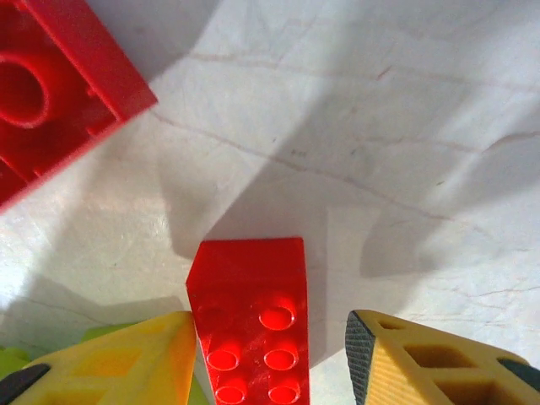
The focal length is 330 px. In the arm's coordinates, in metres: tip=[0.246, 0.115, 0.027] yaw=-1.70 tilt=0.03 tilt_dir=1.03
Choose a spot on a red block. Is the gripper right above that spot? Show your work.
Red block: at (246, 284)
Going straight down, the gripper lands at: (271, 328)
Gap right in the picture: about -0.006 m
Gap up in the picture: about 0.019 m
Picture right, in the arm's axes = (cos(yaw), sin(yaw)) = (cos(-1.70), sin(-1.70)) = (-0.129, -0.992)
Picture up, in the arm's axes = (-sin(yaw), cos(yaw)) = (0.992, -0.129)
Move = gap right * picture right + gap up * picture up = -0.006 * (-0.129, -0.992) + 0.019 * (0.992, -0.129) = (0.020, 0.004) m
Target = tip + move = (0.246, 0.115) + (0.020, 0.004) = (0.266, 0.119) m
Length of the move = sqrt(0.020^2 + 0.004^2) = 0.02040 m
Lined up (within 0.02 m)? 0.02040 >= 0.02, so no
